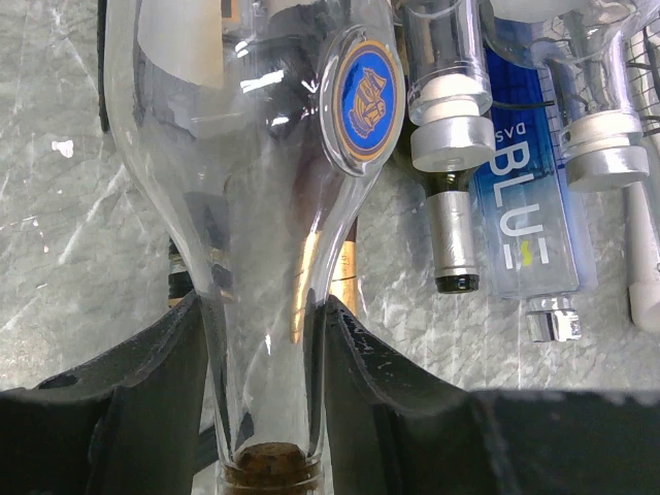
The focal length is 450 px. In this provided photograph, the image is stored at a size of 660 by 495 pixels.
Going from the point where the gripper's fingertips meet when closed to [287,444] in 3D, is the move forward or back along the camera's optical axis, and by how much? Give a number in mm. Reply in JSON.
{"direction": "back", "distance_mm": 32}

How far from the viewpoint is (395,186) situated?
368mm

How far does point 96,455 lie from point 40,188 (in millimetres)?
241

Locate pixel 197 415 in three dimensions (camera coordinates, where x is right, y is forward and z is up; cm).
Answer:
(-3.3, 10.8, -4.2)

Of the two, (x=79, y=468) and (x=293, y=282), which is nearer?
(x=79, y=468)

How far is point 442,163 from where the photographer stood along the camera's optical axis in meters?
0.196

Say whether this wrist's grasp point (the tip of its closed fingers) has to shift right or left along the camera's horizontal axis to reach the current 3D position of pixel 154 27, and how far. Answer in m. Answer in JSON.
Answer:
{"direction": "left", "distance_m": 0.021}

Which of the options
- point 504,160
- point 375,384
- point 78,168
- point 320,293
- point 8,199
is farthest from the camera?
point 504,160

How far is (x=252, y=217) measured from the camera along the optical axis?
0.109 m

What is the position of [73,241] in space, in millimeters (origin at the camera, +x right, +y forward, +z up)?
(-149, 244, 3)

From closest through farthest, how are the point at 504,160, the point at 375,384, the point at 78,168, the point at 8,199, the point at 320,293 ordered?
the point at 375,384, the point at 320,293, the point at 8,199, the point at 78,168, the point at 504,160

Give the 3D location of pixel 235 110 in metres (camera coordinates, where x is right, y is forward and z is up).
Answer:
(-0.022, 0.103, 0.032)

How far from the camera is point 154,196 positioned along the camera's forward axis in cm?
10.9

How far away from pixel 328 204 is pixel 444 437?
7.7 centimetres

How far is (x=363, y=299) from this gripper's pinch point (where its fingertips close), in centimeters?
19.3

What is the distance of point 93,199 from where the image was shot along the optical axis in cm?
25.3

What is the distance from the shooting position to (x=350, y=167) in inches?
4.39

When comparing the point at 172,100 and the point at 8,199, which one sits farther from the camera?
the point at 8,199

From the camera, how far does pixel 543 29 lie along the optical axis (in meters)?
0.239

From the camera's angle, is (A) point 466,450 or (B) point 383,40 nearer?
(A) point 466,450

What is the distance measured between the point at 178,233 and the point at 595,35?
8.89 inches

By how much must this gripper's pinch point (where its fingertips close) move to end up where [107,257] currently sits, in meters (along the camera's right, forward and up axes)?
(-0.111, 0.104, 0.013)

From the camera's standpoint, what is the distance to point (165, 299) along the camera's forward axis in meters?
0.264

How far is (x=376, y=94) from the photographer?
0.115 metres

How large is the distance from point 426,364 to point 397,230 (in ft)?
0.350

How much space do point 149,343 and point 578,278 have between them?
12.14 inches
